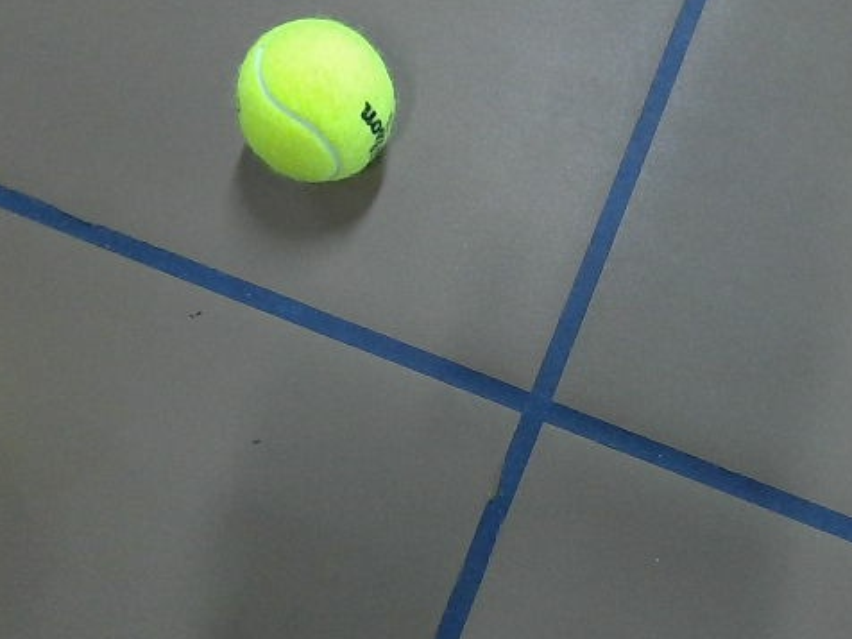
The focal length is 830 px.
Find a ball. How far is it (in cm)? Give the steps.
Location: (315, 86)
Opposite edges: (315, 18), (315, 181)
Span in the image = 181 − 18 = 163 px
True span ≈ 6.6 cm
Distance from the camera = focal length × true span ÷ span in the image = 830 × 6.6 ÷ 163 = 33.6 cm
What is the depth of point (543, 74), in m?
0.399
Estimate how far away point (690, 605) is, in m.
0.354
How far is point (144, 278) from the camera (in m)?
0.374
